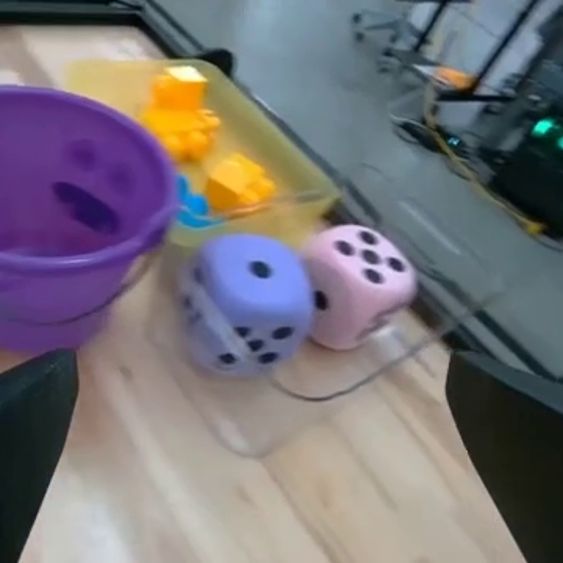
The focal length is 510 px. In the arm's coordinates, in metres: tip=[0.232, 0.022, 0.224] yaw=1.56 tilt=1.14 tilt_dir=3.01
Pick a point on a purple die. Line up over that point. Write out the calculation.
Purple die: at (243, 280)
Going straight down, the gripper lands: below the picture
Gap right in the picture ~ 0.049 m
Gap up in the picture ~ 0.185 m
Picture right, in the arm's axes = (cos(yaw), sin(yaw)) = (cos(1.56), sin(1.56)) = (0.011, 1.000)
Picture up, in the arm's axes = (-sin(yaw), cos(yaw)) = (-1.000, 0.011)
Move = gap right * picture right + gap up * picture up = 0.049 * (0.011, 1.000) + 0.185 * (-1.000, 0.011) = (-0.184, 0.051) m
Goal = tip + move = (0.232, 0.022) + (-0.184, 0.051) = (0.048, 0.073) m
Length of the move = sqrt((-0.184)**2 + 0.051**2) = 0.191 m
Lined up to begin with (within 0.02 m)? 0.191 >= 0.02, so no
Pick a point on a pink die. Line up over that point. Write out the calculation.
Pink die: at (362, 272)
Going straight down, the gripper lands: below the picture
Gap right in the picture ~ 0.150 m
Gap up in the picture ~ 0.223 m
Picture right, in the arm's axes = (cos(yaw), sin(yaw)) = (cos(1.56), sin(1.56)) = (0.011, 1.000)
Picture up, in the arm's axes = (-sin(yaw), cos(yaw)) = (-1.000, 0.011)
Move = gap right * picture right + gap up * picture up = 0.150 * (0.011, 1.000) + 0.223 * (-1.000, 0.011) = (-0.221, 0.152) m
Goal = tip + move = (0.232, 0.022) + (-0.221, 0.152) = (0.011, 0.174) m
Length of the move = sqrt((-0.221)**2 + 0.152**2) = 0.268 m
Lined up to begin with (within 0.02 m)? 0.268 >= 0.02, so no
